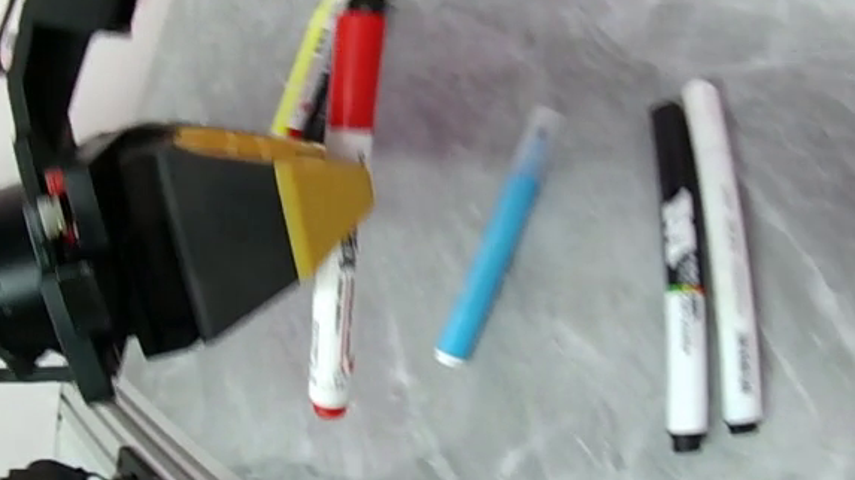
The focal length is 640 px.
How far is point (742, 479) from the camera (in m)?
0.213
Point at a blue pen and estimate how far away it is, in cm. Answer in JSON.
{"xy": [500, 237], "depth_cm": 29.9}
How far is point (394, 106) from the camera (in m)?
0.375
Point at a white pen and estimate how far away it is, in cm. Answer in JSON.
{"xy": [733, 301], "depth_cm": 21.8}
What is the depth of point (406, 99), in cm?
37.0
